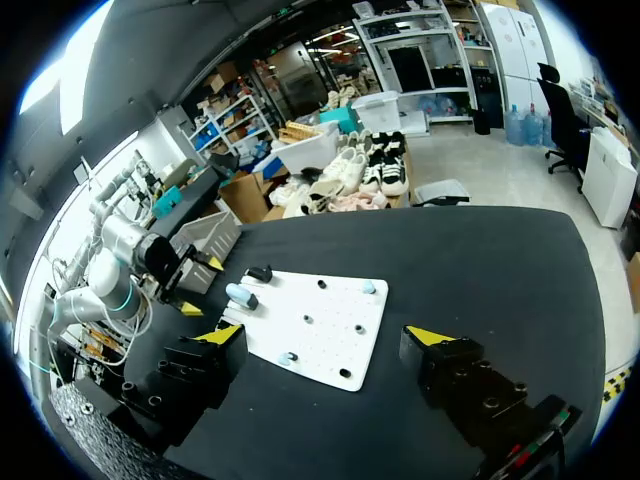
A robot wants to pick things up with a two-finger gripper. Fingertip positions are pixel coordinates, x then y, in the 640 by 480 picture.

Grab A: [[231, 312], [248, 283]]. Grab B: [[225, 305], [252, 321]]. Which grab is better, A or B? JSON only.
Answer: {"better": "A", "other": "misses"}

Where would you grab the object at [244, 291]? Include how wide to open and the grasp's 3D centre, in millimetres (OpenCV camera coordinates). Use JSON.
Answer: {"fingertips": [[239, 310], [251, 289]], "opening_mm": 45, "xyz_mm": [-139, 86, 347]}

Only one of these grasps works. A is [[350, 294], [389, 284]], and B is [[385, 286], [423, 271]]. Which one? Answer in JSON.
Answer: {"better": "A", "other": "misses"}

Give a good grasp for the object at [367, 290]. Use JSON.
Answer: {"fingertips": [[363, 278], [378, 300]]}

